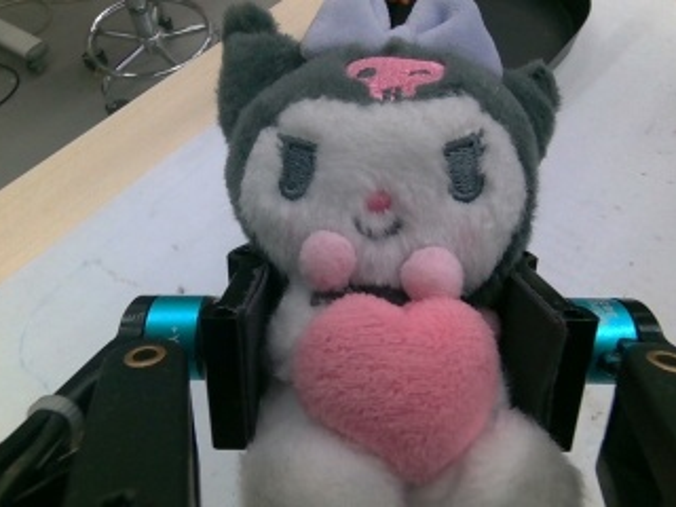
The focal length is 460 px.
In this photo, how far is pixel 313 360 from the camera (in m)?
0.07

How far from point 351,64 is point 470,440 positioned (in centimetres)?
6.9

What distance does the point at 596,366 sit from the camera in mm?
79

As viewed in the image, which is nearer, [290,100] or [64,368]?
[290,100]

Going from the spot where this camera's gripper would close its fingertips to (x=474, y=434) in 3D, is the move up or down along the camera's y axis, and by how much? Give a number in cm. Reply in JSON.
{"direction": "down", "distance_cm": 1.9}

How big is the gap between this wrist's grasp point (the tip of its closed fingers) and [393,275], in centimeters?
3.5

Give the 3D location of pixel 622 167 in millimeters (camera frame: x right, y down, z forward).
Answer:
(216, -65, 349)

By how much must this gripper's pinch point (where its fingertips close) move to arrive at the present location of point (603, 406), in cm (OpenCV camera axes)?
(14.5, 8.1, 15.1)

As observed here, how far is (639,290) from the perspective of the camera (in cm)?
30.1

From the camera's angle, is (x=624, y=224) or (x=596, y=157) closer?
(x=624, y=224)

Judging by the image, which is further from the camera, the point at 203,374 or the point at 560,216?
the point at 560,216

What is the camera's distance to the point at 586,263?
0.31 meters

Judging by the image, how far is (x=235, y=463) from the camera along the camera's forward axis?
246 millimetres

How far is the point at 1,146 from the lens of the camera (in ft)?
3.77

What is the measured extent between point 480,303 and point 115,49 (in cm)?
146.7

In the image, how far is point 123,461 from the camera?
0.161 feet

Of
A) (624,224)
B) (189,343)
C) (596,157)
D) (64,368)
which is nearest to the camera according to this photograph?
(189,343)

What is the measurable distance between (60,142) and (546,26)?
1170 mm

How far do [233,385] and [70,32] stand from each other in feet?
5.39

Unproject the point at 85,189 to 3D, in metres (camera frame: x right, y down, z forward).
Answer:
(-0.191, -0.049, 0.343)

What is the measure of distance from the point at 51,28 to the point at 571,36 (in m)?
1.51

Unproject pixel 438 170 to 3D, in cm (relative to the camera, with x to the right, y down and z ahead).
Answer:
(1.7, -1.4, 7.8)

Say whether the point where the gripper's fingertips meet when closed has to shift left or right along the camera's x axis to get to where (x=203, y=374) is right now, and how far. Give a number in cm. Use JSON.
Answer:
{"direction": "left", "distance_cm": 3.2}

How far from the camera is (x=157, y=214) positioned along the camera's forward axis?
31.9 cm

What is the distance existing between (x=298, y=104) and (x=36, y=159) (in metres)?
1.31

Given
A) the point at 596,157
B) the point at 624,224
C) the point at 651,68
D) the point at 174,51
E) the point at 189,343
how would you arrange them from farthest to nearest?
1. the point at 174,51
2. the point at 651,68
3. the point at 596,157
4. the point at 624,224
5. the point at 189,343

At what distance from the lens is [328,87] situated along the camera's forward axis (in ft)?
0.27
